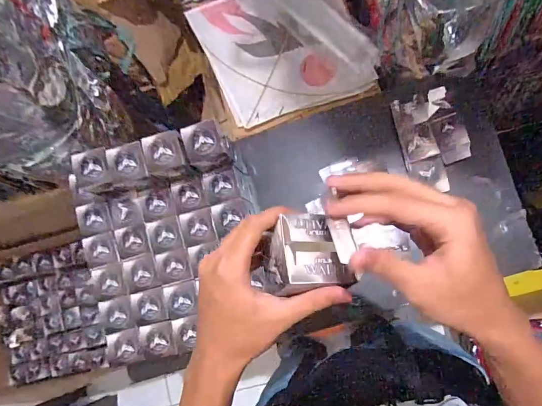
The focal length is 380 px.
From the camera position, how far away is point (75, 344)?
1208 mm

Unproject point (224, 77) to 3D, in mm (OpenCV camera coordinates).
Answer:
(-100, -281, 934)

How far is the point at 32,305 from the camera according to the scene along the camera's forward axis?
3.971 feet

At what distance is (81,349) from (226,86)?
0.902m

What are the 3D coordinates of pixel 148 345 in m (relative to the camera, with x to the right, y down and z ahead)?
(-0.209, 0.249, 0.671)

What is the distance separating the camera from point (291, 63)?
0.912 meters

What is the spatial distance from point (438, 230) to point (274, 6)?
854 mm

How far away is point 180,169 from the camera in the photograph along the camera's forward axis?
27.41 inches

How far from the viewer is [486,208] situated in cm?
66.3

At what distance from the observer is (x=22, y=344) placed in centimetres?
119.6

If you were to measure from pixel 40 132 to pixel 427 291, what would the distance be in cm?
65.7

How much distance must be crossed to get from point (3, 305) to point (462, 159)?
50.51 inches

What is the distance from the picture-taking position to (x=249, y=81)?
924mm

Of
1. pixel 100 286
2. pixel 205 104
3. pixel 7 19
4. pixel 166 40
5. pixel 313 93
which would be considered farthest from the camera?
pixel 205 104

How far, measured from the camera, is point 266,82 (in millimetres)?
919

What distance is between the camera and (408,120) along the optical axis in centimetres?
69.9

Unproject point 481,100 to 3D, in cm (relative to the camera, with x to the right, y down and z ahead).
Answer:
(37.7, -18.2, 67.1)

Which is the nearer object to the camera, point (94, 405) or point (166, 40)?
point (166, 40)

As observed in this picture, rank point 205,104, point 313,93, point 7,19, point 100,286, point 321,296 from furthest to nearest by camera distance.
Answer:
point 205,104 → point 313,93 → point 100,286 → point 7,19 → point 321,296

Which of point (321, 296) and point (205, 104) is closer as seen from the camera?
point (321, 296)

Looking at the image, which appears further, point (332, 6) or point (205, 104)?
point (205, 104)

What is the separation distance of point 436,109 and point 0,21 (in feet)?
2.201

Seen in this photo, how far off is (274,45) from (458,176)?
51.6 centimetres
